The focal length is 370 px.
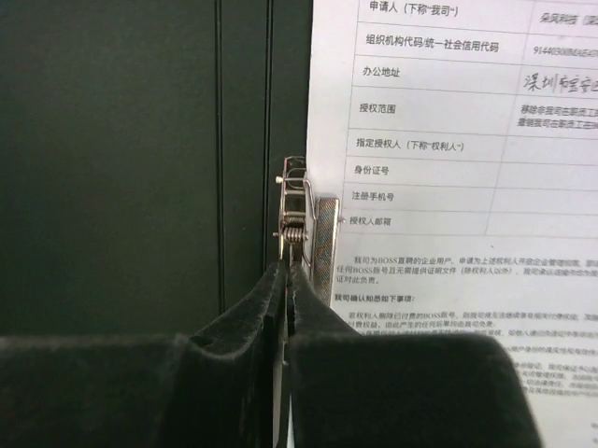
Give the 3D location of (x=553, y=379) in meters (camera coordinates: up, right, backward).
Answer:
(-0.084, 0.138, -0.199)

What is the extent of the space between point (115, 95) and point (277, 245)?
0.296ft

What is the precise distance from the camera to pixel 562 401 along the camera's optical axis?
0.204 m

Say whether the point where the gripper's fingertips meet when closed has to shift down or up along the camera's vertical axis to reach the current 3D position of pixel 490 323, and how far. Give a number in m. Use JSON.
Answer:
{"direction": "down", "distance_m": 0.029}

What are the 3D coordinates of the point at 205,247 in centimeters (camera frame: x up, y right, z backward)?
(-1.0, -4.4, -16.8)

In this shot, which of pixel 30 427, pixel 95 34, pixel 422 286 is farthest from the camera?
pixel 422 286

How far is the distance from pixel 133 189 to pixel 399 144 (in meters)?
0.116

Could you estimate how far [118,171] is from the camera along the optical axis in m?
0.155

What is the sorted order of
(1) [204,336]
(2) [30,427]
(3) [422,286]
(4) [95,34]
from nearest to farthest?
(2) [30,427]
(1) [204,336]
(4) [95,34]
(3) [422,286]

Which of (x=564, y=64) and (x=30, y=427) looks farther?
(x=564, y=64)

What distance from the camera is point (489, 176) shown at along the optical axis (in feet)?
0.533

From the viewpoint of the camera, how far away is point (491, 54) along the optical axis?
149 mm

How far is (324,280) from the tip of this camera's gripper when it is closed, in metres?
0.023

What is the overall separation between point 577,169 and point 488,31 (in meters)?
0.076

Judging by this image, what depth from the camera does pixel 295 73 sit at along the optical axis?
14.6 cm

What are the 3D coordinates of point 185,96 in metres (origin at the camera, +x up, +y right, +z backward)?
(0.053, -0.047, -0.147)

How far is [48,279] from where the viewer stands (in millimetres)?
170

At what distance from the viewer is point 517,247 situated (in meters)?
0.174

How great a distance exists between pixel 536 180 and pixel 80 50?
0.201 m

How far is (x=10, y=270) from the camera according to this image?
0.168 m

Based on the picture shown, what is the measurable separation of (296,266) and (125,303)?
93 millimetres

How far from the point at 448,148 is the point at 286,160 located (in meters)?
0.070

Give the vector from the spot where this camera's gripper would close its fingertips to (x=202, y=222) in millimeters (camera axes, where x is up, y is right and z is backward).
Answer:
(21, -39, -15)

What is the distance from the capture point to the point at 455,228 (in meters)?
0.166

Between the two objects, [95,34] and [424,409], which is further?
[95,34]

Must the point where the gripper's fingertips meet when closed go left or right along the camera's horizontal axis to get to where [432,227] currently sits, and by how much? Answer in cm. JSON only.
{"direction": "right", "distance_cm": 6.4}

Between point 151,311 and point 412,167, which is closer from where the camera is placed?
point 412,167
